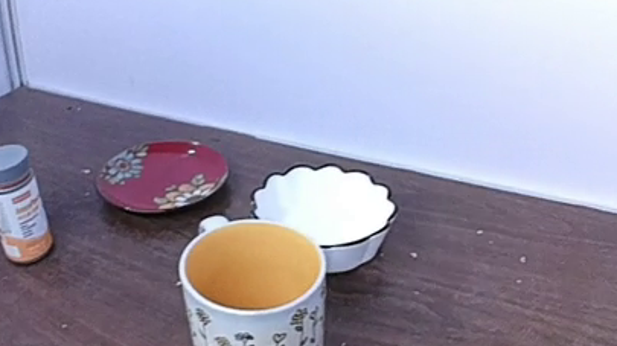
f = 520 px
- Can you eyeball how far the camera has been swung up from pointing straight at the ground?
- approx. 59°
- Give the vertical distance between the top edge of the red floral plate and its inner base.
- approx. 12mm
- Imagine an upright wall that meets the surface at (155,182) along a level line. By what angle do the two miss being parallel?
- approx. 89°
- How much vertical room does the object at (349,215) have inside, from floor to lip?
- approx. 34mm
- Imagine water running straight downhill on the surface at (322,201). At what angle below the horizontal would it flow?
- approx. 36°
